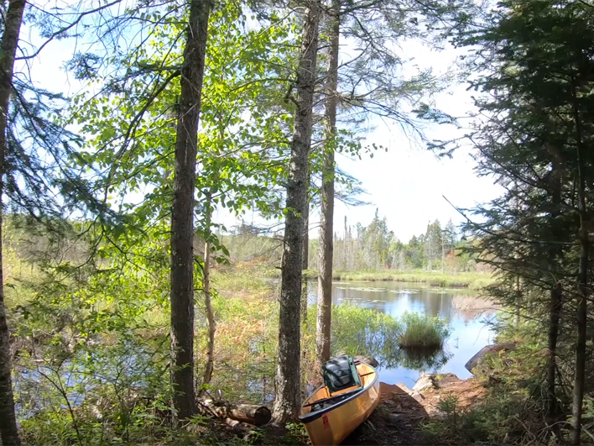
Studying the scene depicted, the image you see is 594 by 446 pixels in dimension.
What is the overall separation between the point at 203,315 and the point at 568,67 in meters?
6.90

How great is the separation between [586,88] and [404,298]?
23.7m

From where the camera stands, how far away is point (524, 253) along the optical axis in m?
4.72

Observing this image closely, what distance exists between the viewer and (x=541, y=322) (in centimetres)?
478

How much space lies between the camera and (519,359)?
232 inches

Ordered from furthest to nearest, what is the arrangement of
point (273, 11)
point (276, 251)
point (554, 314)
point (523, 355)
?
point (276, 251) → point (273, 11) → point (523, 355) → point (554, 314)

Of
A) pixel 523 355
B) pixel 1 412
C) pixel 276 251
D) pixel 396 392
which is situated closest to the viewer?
pixel 1 412

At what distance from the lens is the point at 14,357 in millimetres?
6696

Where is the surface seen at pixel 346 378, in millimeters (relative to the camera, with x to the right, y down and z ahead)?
(780, 2412, 6758)

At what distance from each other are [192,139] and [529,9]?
3623mm

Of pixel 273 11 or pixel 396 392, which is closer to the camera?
pixel 273 11

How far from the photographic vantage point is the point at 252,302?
34.9 feet

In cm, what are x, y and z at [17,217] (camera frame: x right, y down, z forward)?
(-216, -5, 349)

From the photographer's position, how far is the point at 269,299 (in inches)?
409

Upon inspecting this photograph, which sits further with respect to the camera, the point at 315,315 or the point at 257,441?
the point at 315,315

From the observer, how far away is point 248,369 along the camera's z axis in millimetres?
8117

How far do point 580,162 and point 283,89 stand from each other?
16.5 feet

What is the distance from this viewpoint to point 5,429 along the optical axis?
11.9 ft

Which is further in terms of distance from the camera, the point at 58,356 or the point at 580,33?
the point at 58,356

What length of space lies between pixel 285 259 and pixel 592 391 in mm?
3924

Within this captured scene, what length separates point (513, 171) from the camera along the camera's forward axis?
13.7 ft

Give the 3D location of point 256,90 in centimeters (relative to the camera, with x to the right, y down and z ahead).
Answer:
(-63, -207, 687)

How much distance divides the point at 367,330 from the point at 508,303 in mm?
9297
